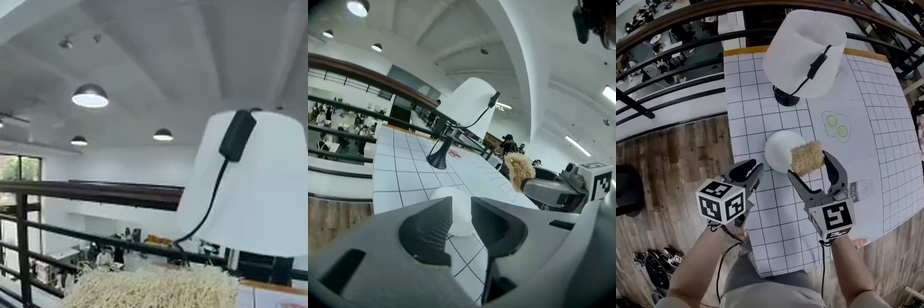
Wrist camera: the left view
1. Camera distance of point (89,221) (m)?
Its depth is about 6.49 metres.
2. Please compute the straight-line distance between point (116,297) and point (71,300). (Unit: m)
approx 0.02 metres
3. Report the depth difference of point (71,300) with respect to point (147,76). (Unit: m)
About -4.76 metres.
